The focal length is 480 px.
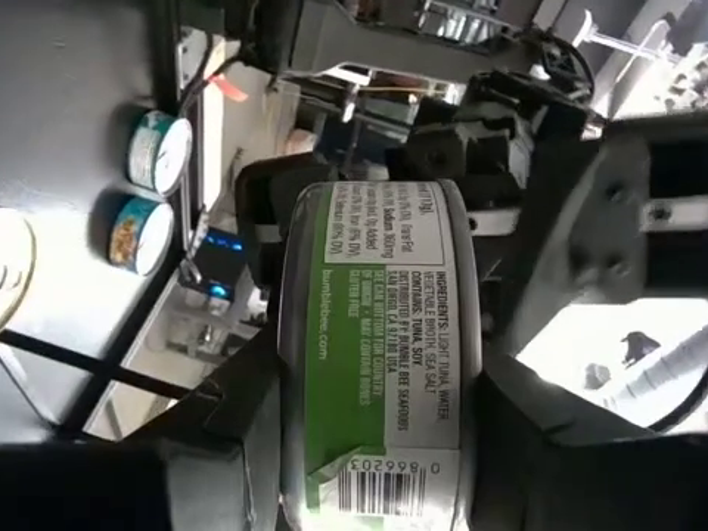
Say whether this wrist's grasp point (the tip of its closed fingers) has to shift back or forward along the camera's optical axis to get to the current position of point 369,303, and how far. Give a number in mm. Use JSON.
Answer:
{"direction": "back", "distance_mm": 25}

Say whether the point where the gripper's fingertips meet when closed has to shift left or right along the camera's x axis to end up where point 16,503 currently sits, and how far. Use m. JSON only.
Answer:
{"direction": "left", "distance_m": 0.028}

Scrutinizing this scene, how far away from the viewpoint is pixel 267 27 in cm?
42.4

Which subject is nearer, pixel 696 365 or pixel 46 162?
pixel 46 162

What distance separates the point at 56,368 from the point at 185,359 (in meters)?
3.974

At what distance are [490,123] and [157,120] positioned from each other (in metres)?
0.365

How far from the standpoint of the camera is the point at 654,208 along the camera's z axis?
0.541 ft

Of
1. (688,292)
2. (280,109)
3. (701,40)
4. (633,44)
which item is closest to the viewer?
(688,292)

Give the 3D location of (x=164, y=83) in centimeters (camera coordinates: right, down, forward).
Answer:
(-20.2, -19.3, 49.3)

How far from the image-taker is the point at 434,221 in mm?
94

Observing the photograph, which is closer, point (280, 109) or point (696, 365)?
point (696, 365)

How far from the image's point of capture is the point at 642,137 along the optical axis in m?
0.152

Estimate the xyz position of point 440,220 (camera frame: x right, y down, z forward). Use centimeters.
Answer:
(1.7, -0.9, 9.5)

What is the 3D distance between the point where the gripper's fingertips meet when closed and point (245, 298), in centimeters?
349.2

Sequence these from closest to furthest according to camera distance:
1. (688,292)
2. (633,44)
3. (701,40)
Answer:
(688,292), (701,40), (633,44)

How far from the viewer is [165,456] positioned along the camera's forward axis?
3.7 centimetres

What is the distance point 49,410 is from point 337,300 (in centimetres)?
50.7

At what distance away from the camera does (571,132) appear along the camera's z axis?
0.911ft

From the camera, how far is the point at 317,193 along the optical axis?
0.101 metres

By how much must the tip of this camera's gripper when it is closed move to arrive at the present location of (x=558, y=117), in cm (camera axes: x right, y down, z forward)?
(11.3, -10.2, 17.0)

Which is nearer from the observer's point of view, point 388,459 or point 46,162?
point 388,459

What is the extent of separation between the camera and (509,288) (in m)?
0.125

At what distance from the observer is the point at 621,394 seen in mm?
2494

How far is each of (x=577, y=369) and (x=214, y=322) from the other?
2.434 meters

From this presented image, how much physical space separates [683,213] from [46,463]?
18.6 cm

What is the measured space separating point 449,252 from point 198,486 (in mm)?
61

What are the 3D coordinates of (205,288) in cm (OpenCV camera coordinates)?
(-106.4, 16.3, 337.0)
